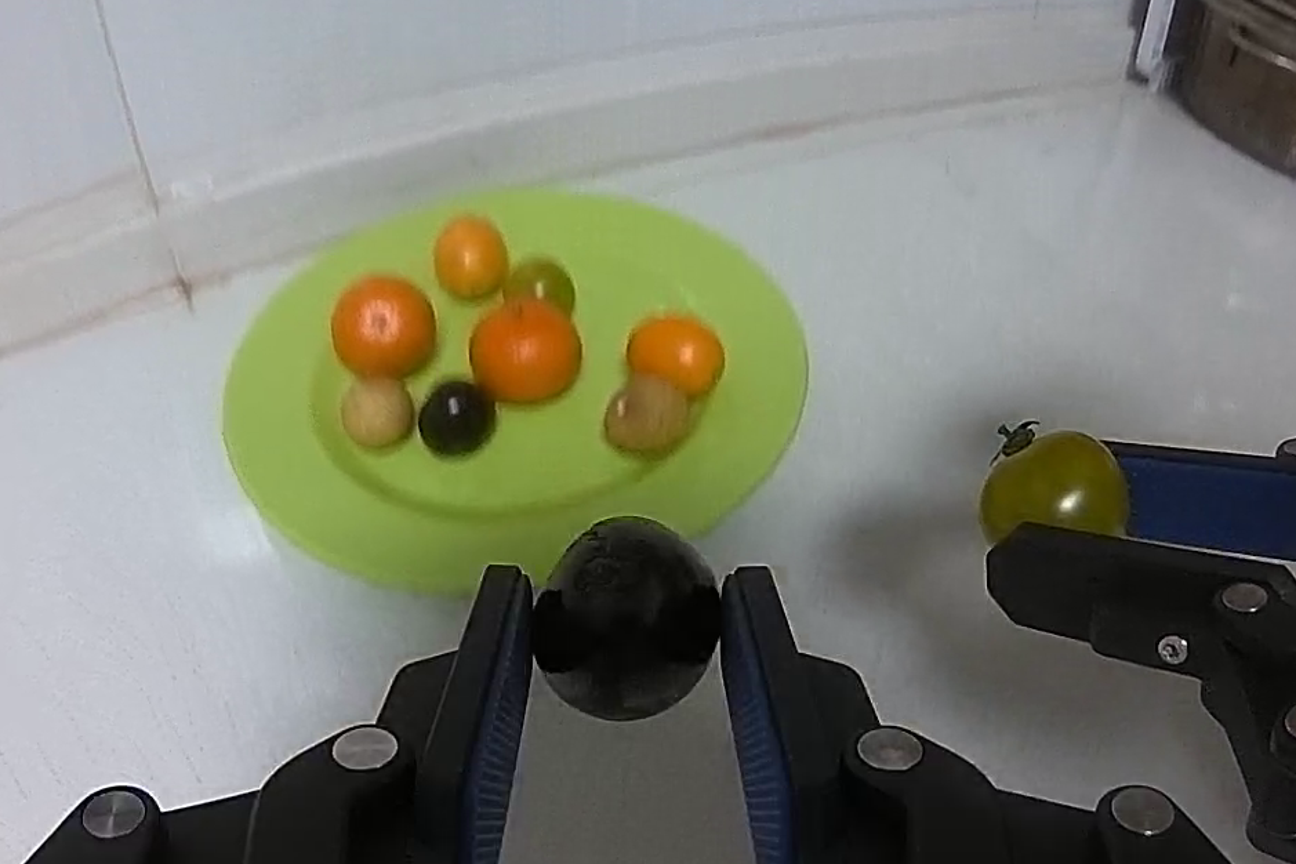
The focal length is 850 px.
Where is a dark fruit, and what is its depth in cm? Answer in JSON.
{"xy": [625, 636], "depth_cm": 11.0}
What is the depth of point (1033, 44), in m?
0.52
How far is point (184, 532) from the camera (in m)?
0.27
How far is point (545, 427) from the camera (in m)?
0.30
